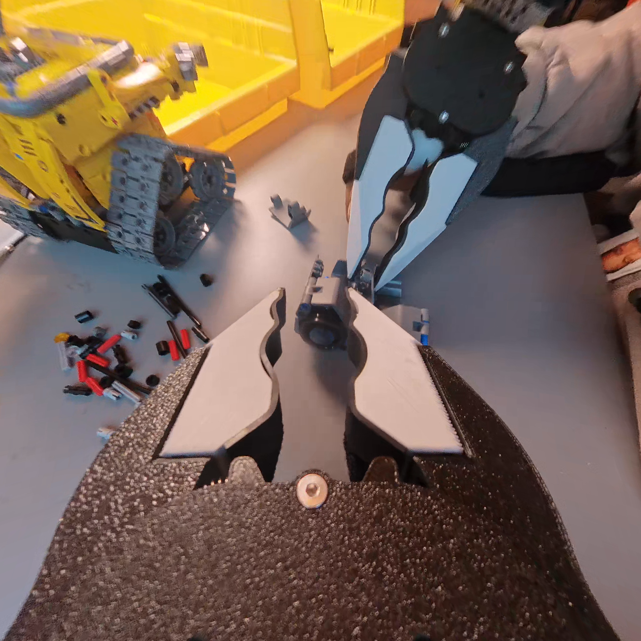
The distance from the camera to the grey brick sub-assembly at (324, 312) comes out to 0.165 meters.
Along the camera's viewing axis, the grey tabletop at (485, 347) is 0.202 meters out.
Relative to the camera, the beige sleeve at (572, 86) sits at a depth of 0.220 meters.
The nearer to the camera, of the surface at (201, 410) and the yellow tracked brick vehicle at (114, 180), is the surface at (201, 410).
